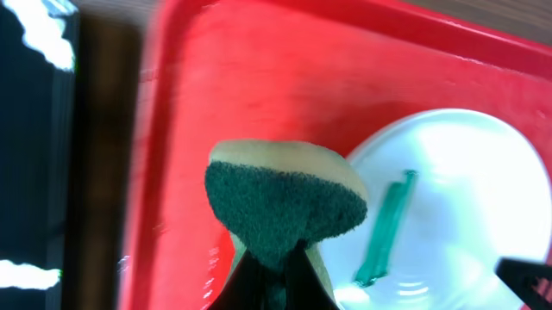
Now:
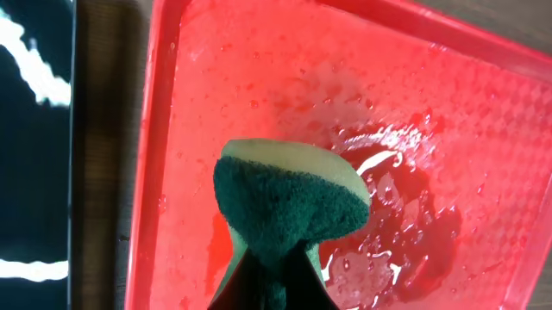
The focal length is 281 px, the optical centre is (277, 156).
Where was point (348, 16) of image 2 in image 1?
[362, 30]
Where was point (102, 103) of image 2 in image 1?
[107, 121]
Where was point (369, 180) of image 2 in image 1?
hidden
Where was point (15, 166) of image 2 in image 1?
[24, 182]
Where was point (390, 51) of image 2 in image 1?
[412, 65]
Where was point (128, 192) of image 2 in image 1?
[129, 211]
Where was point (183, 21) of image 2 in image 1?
[187, 40]
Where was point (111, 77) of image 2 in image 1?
[117, 95]
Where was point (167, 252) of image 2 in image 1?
[167, 277]
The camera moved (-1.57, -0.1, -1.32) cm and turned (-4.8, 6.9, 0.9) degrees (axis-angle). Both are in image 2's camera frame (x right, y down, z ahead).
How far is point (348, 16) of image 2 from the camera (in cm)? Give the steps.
In image 1: (362, 30)
Lens distortion: small
Without the rotation = (362, 30) rotated by (4.8, -6.9, -0.9) degrees = (327, 4)
Disparity in x = 327 − 348 = -21 px
Pixels from centre = 327 − 277 = 50 px
Depth = (focal length × move right − pixels from centre × move ahead) / disparity = (281 × (-1.57) − 50 × (-1.32)) / (-21) = (-441.17 − (-66)) / (-21) = -375.17 / (-21) = 17.9 cm
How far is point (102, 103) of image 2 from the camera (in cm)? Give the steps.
In image 1: (107, 121)
Lens distortion: small
Without the rotation = (107, 121) rotated by (4.8, -6.9, -0.9) degrees = (53, 96)
Disparity in x = 53 − 102 = -49 px
Pixels from centre = 53 − 277 = -224 px
Depth = (focal length × move right − pixels from centre × move ahead) / disparity = (281 × (-1.57) − (-224) × (-1.32)) / (-49) = (-441.17 − 295.68) / (-49) = -736.85 / (-49) = 15.0 cm
